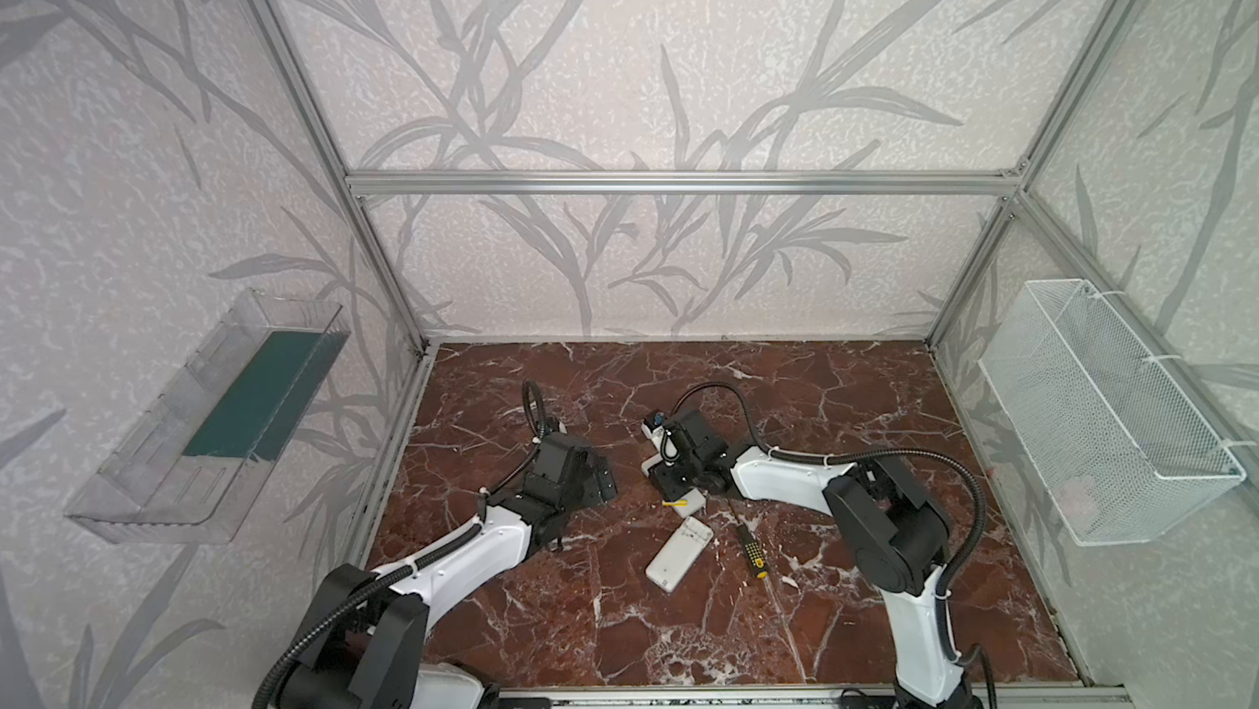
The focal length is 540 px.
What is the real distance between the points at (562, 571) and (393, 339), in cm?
66.2
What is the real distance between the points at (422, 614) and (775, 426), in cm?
79.9
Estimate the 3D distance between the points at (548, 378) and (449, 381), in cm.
21.6
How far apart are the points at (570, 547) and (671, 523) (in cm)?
18.1
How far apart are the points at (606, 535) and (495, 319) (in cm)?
58.9
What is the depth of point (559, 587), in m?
0.888
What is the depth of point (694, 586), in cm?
89.2
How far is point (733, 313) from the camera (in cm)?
124.7
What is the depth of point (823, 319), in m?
1.260
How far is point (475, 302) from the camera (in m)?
1.213
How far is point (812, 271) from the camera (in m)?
1.163
